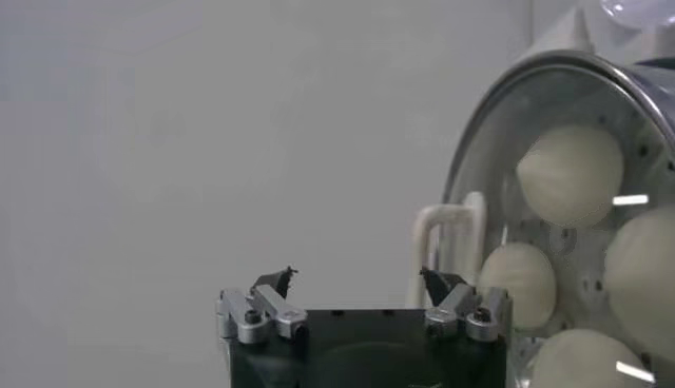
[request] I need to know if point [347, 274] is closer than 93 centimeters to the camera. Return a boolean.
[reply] true
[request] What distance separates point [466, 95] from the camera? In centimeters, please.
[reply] 63.0 centimeters.
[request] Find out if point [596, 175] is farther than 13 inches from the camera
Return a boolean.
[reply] false
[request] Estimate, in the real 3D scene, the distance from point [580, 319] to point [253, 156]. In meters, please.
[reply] Around 0.491 meters, point to point.
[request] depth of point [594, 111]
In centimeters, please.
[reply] Depth: 24.7 centimeters.
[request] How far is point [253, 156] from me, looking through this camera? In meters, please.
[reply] Roughly 0.588 meters from the viewpoint.
